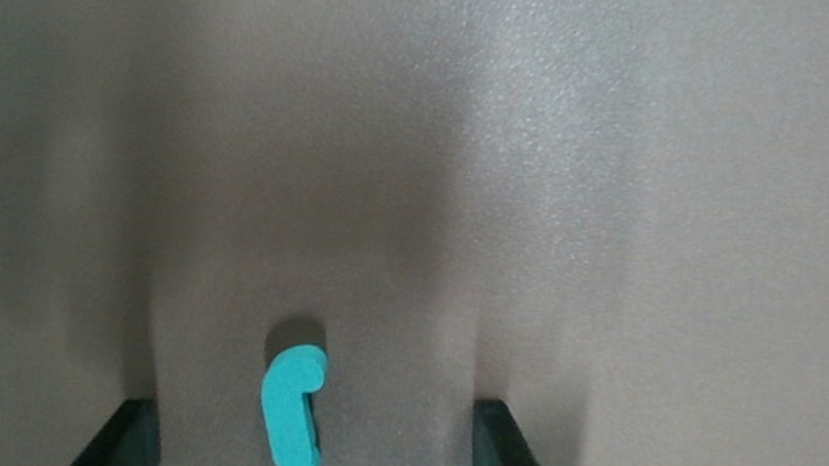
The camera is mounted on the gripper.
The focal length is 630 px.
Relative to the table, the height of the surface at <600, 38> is 0 cm.
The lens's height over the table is 14 cm.
